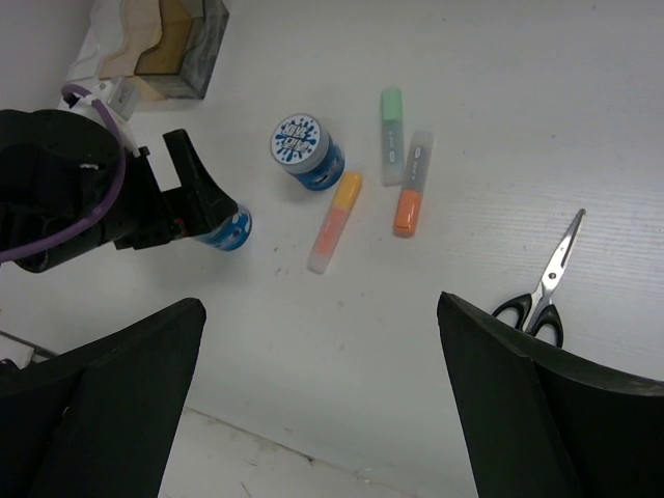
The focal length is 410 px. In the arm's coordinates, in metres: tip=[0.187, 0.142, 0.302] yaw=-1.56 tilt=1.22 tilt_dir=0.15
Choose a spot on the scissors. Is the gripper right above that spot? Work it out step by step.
Scissors: at (535, 310)
Going straight down, the gripper lands at: (434, 356)
Gap right in the image ≈ 0.096 m
Gap up in the image ≈ 0.036 m
Image right, in the arm's axes = (cos(yaw), sin(yaw)) = (cos(-1.56), sin(-1.56)) = (0.011, -1.000)
Image up, in the arm's axes = (-sin(yaw), cos(yaw)) = (1.000, 0.011)
Move = gap right × image right + gap up × image up = 0.096 × (0.011, -1.000) + 0.036 × (1.000, 0.011) = (0.037, -0.096) m
Target = tip + move = (0.187, 0.142) + (0.037, -0.096) = (0.224, 0.046) m
Distance to move = √(0.037² + (-0.096)²) = 0.103 m
Lined up (within 0.02 m)? 0.103 ≥ 0.02, so no
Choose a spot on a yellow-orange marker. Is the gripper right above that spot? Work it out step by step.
Yellow-orange marker: at (344, 199)
Going straight down, the gripper lands at: (434, 356)
Gap right in the image ≈ -0.081 m
Gap up in the image ≈ 0.173 m
Image right, in the arm's axes = (cos(yaw), sin(yaw)) = (cos(-1.56), sin(-1.56)) = (0.011, -1.000)
Image up, in the arm's axes = (-sin(yaw), cos(yaw)) = (1.000, 0.011)
Move = gap right × image right + gap up × image up = -0.081 × (0.011, -1.000) + 0.173 × (1.000, 0.011) = (0.172, 0.083) m
Target = tip + move = (0.187, 0.142) + (0.172, 0.083) = (0.359, 0.225) m
Distance to move = √(0.172² + 0.083²) = 0.191 m
Lined up (within 0.02 m)? 0.191 ≥ 0.02, so no
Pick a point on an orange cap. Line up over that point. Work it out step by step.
Orange cap: at (407, 217)
Going straight down, the gripper lands at: (434, 356)
Gap right in the image ≈ -0.012 m
Gap up in the image ≈ 0.140 m
Image right, in the arm's axes = (cos(yaw), sin(yaw)) = (cos(-1.56), sin(-1.56)) = (0.011, -1.000)
Image up, in the arm's axes = (-sin(yaw), cos(yaw)) = (1.000, 0.011)
Move = gap right × image right + gap up × image up = -0.012 × (0.011, -1.000) + 0.140 × (1.000, 0.011) = (0.140, 0.014) m
Target = tip + move = (0.187, 0.142) + (0.140, 0.014) = (0.327, 0.156) m
Distance to move = √(0.140² + 0.014²) = 0.141 m
Lined up before the move (within 0.02 m)? 0.141 ≥ 0.02, so no
